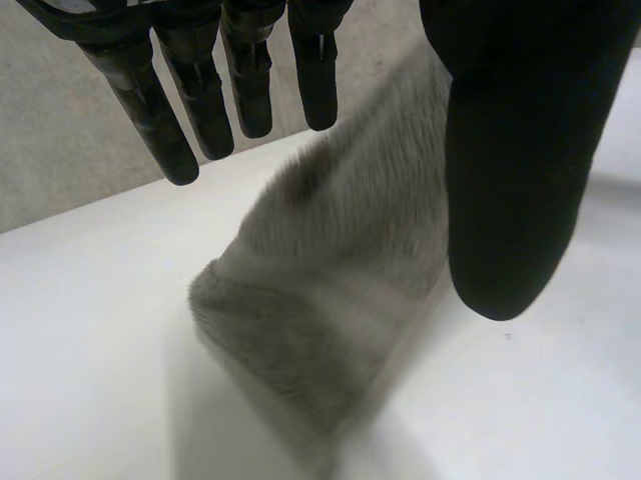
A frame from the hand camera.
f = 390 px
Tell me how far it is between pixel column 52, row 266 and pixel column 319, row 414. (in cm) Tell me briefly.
From pixel column 52, row 266 to pixel column 319, row 414 it is 41 cm.
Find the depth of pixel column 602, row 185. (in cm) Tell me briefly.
Measured from the camera, pixel column 602, row 185 is 34 cm away.
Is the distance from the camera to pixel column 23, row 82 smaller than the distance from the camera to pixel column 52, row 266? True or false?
false
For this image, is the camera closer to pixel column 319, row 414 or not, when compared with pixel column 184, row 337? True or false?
true
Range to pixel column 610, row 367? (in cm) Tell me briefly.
Pixel column 610, row 367 has a depth from the camera of 18 cm.
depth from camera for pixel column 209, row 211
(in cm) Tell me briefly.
Pixel column 209, row 211 is at a depth of 49 cm.
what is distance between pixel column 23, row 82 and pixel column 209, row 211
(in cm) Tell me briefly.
As the crow flies, pixel column 23, row 82 to pixel column 209, row 211 is 36 cm.
